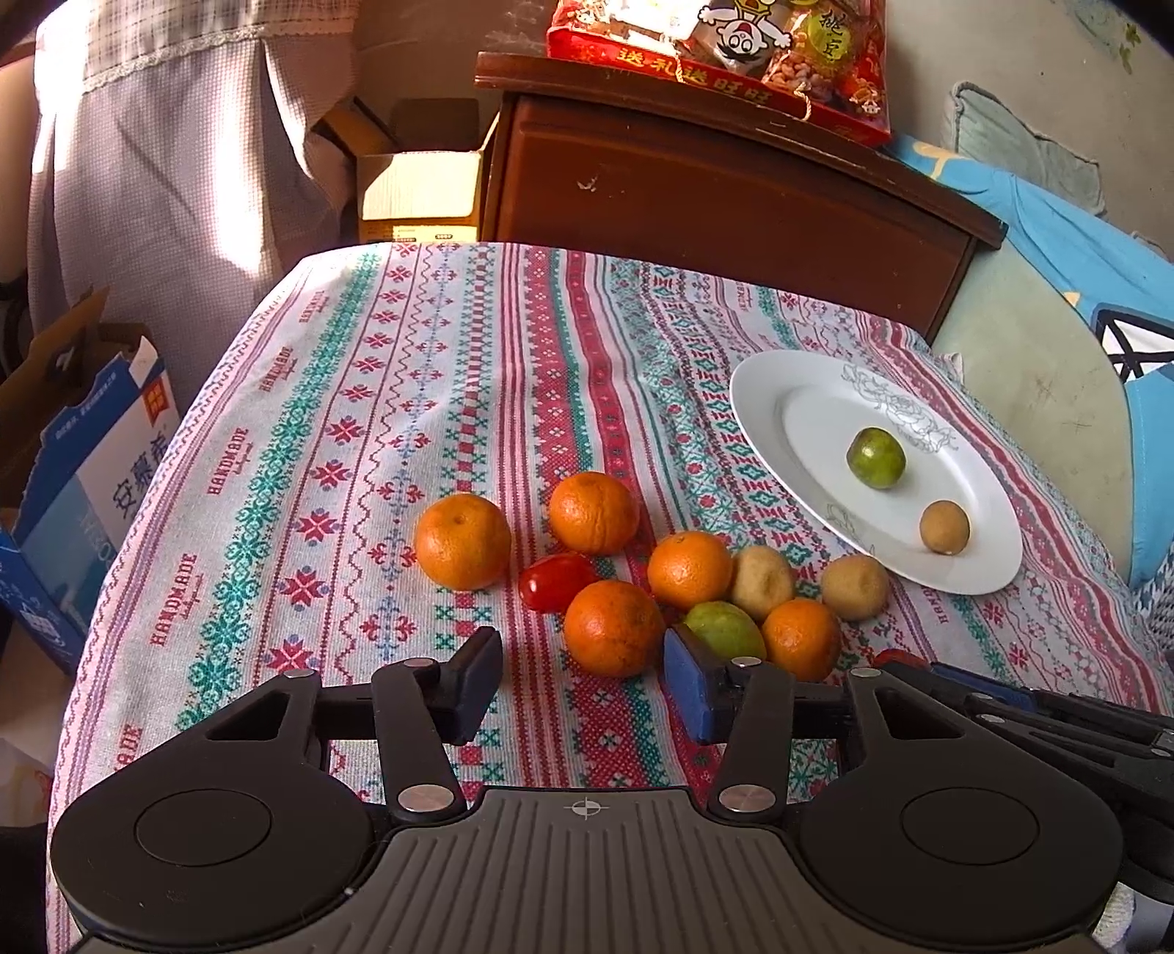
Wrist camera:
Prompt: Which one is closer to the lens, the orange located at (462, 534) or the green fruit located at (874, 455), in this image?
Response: The orange.

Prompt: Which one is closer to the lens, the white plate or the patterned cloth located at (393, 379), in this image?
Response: The patterned cloth.

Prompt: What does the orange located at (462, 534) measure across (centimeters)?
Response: 3.2 centimetres or so.

